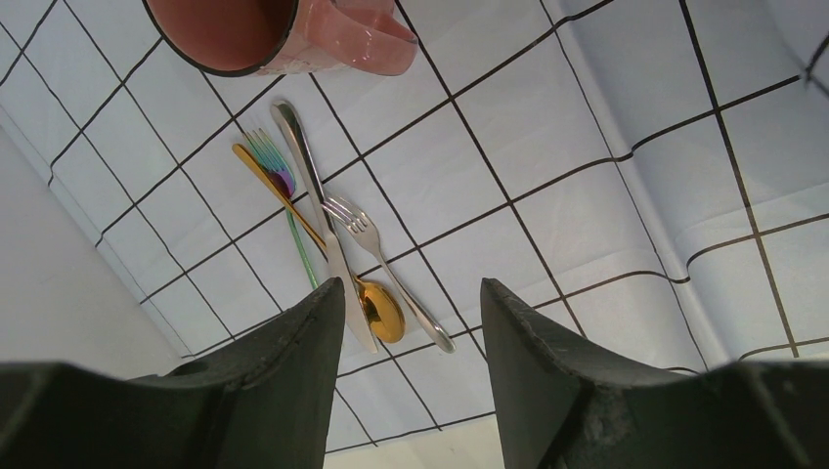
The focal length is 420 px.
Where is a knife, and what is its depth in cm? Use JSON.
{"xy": [283, 112], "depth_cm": 32.1}
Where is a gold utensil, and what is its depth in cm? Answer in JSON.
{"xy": [381, 308], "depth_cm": 35.3}
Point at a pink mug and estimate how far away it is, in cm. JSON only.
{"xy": [239, 38], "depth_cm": 23.0}
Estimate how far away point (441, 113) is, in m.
0.29
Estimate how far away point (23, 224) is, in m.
0.45
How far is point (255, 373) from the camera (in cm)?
6.9
